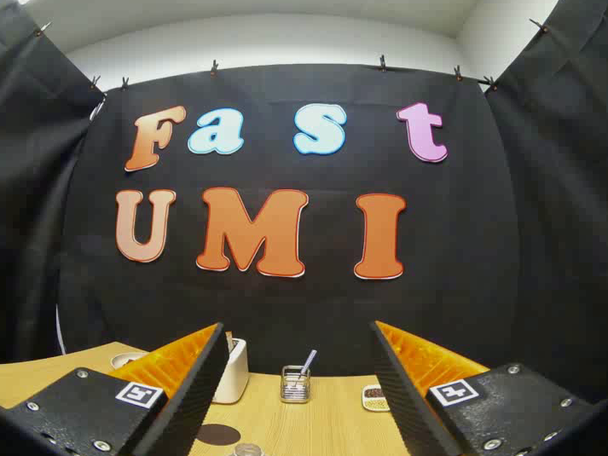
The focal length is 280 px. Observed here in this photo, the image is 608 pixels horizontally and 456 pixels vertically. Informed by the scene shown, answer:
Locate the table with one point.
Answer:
[327, 440]

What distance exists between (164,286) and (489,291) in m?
1.064

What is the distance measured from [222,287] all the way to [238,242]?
0.552ft

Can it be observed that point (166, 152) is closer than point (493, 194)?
No

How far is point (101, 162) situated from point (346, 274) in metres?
1.159

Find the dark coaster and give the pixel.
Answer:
[217, 435]

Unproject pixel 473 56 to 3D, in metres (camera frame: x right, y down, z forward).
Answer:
(1.345, -1.500, 1.467)

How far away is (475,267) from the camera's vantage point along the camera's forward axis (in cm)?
76.0

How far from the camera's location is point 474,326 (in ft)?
2.344

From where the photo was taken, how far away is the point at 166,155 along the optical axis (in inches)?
37.53

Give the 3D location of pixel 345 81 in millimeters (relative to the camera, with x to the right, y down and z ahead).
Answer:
(173, -677, 978)

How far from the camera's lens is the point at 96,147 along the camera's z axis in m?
1.017

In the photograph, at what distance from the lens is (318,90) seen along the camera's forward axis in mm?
969

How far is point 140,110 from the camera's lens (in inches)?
41.57

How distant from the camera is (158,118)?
39.94 inches

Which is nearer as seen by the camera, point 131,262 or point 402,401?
point 402,401

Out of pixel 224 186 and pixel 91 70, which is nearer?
pixel 224 186

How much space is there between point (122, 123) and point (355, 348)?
1.442 m

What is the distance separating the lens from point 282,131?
92.1 centimetres
